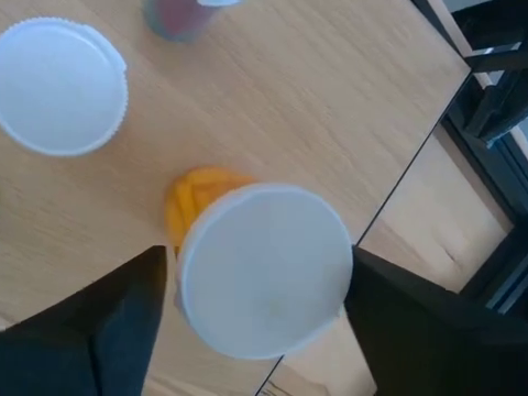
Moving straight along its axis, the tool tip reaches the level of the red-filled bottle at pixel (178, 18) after 2 centimeters.
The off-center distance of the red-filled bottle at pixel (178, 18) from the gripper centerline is 2 centimeters left.
